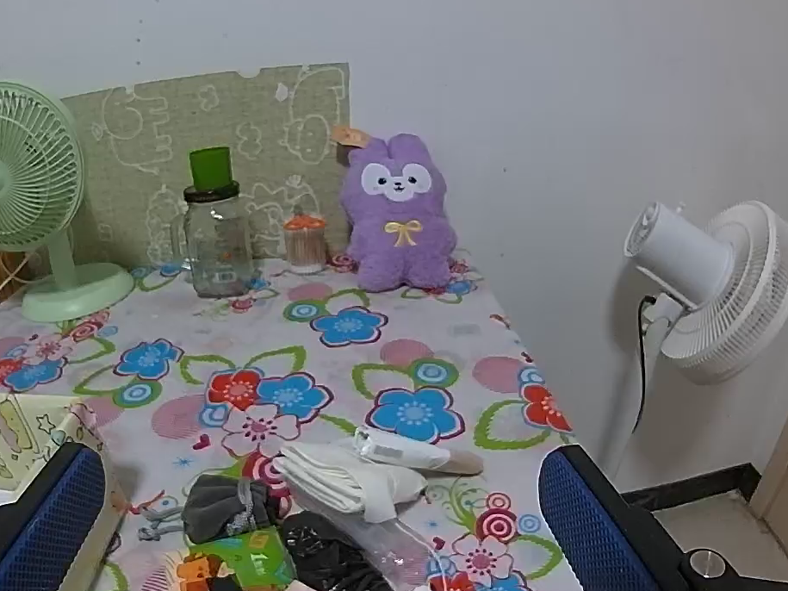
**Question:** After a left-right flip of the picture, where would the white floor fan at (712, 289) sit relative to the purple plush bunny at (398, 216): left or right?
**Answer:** left

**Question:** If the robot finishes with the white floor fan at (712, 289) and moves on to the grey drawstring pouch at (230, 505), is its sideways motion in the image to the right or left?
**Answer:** left

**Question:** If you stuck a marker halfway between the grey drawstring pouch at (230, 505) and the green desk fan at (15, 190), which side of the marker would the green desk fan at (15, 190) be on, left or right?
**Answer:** left

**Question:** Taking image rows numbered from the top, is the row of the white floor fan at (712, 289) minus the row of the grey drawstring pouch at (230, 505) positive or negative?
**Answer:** negative

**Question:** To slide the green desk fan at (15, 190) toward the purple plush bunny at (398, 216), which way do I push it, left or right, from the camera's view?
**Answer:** right

